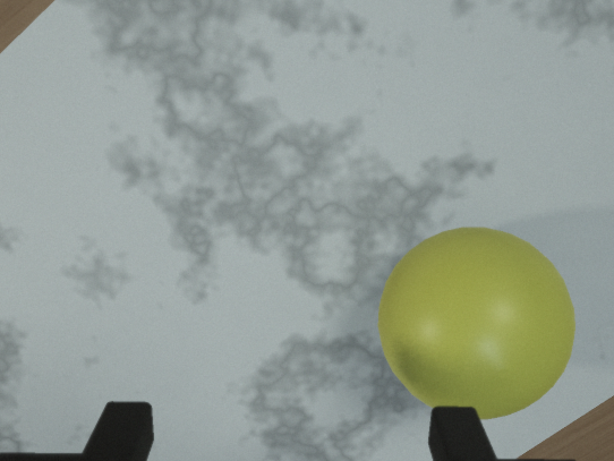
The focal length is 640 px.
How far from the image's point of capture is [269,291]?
0.215m

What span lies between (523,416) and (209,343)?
0.395 feet

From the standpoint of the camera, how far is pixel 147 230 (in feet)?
0.676

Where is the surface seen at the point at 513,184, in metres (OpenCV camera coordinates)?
(0.067, -0.015, 0.205)

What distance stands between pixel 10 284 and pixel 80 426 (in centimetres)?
5.9

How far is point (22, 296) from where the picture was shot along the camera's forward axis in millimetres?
212

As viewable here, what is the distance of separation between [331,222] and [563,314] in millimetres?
76

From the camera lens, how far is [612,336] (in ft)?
0.740

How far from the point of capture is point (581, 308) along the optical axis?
22.1 centimetres

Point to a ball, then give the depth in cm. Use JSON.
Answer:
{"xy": [477, 322], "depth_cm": 16.2}

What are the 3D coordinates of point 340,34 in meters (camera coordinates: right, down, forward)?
(0.010, -0.057, 0.188)

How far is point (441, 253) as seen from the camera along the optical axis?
0.175m

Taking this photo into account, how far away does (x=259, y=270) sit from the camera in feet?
0.696

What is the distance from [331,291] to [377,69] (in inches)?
2.92

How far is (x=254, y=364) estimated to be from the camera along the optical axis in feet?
0.735
